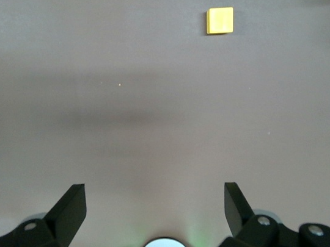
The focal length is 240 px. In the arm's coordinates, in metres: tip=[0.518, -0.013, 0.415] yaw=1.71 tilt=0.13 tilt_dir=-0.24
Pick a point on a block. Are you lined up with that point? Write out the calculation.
Block: at (220, 20)
Spot straight below the gripper: (172, 86)
Offset right in the picture ≈ 0.100 m
Offset up in the picture ≈ 0.146 m
Picture right, in the arm's axes = (cos(yaw), sin(yaw)) = (cos(1.71), sin(1.71)) = (-0.139, 0.990)
Picture up, in the arm's axes = (-sin(yaw), cos(yaw)) = (-0.990, -0.139)
Move = offset right × picture right + offset up × picture up = 0.100 × (-0.139, 0.990) + 0.146 × (-0.990, -0.139) = (-0.158, 0.079) m
Target = tip + move = (0.518, -0.013) + (-0.158, 0.079) = (0.360, 0.066) m
Distance to move = √((-0.158)² + 0.079²) = 0.177 m
Lined up (within 0.02 m)? 0.177 ≥ 0.02, so no
